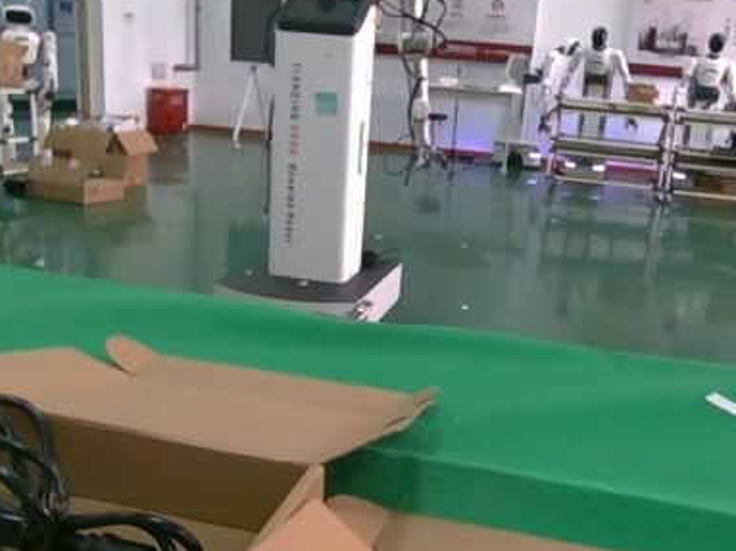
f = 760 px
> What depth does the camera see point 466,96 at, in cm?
Approximately 648.9 centimeters
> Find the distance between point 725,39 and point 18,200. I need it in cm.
Approximately 542.8 centimeters
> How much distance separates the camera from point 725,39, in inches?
Approximately 234.0 inches
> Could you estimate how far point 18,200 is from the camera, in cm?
Approximately 494.8 centimeters
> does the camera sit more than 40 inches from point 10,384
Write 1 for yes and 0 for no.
0
